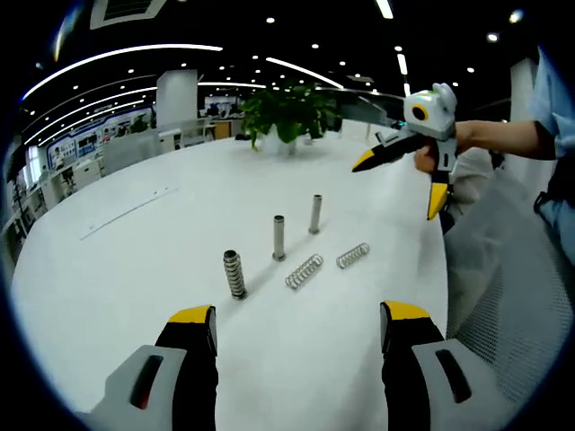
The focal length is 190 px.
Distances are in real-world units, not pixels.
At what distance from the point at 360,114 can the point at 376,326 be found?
615.4cm

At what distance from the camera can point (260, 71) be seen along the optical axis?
4782 millimetres

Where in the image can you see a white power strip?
(128, 211)

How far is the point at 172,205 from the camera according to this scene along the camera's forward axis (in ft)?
1.126

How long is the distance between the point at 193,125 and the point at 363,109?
15.802ft

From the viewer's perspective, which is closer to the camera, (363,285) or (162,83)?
(363,285)

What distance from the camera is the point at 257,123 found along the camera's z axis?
0.627 m

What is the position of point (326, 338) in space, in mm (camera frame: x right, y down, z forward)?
(29, 111, 148)

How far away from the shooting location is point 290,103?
54.0 centimetres

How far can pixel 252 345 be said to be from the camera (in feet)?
0.455

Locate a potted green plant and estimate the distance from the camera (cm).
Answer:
(288,111), 56.1 cm

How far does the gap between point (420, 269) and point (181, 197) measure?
1.562 feet

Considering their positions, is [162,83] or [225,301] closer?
[225,301]

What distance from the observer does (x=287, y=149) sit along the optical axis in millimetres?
699

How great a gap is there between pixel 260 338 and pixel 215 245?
15.0 centimetres

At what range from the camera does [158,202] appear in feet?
1.152

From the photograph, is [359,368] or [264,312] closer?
[359,368]

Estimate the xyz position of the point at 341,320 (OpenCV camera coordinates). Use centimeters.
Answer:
(4.6, 10.1, 16.6)

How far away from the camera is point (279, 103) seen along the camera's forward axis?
0.533 m
